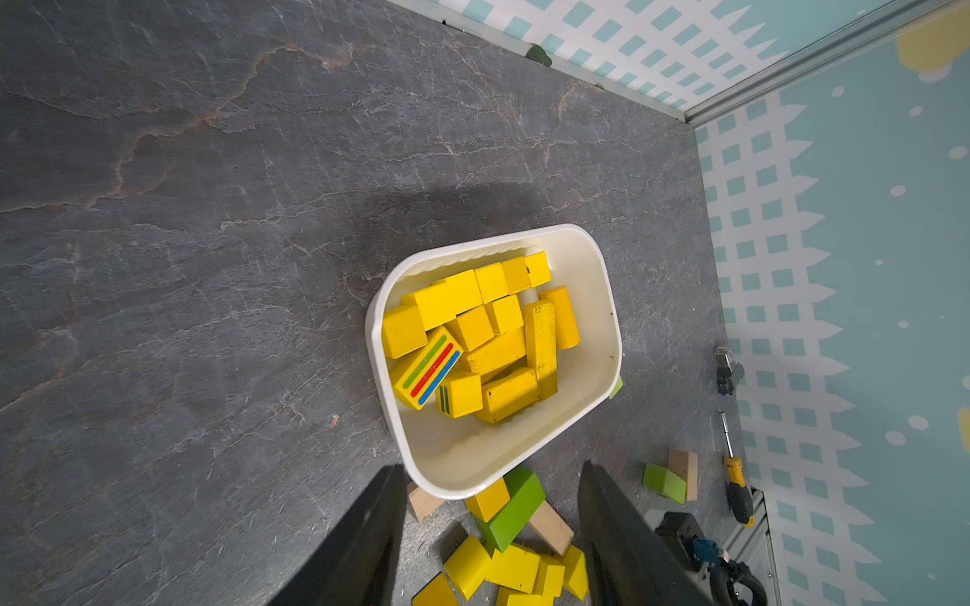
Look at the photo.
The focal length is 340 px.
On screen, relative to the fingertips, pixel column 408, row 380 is higher.
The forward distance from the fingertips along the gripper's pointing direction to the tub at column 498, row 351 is 198 millimetres.
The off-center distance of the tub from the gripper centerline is 9 millimetres to the right.
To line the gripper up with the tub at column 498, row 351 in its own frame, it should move 9 millimetres to the right and 100 millimetres down.
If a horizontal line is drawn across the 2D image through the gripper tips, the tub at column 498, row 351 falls above it.
